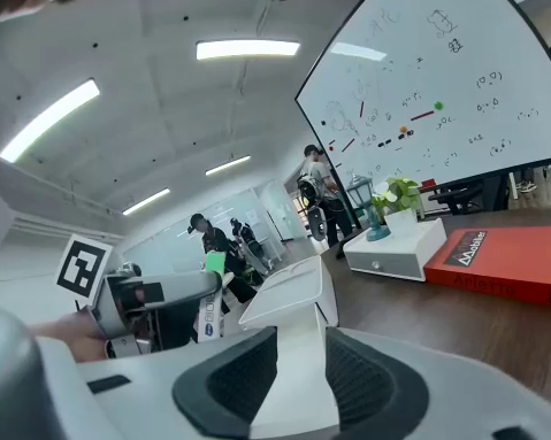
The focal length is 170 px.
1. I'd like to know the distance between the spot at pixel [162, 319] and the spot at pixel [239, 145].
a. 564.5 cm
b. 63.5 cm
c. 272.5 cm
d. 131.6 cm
a.
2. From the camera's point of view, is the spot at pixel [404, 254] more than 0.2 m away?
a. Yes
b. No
a.
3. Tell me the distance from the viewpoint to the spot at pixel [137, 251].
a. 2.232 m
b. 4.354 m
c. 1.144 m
b.
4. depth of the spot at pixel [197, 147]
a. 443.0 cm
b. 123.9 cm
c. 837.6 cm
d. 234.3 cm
a.
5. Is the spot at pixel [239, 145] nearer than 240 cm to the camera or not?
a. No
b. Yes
a.
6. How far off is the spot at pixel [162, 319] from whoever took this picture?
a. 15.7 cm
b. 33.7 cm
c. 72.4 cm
a.
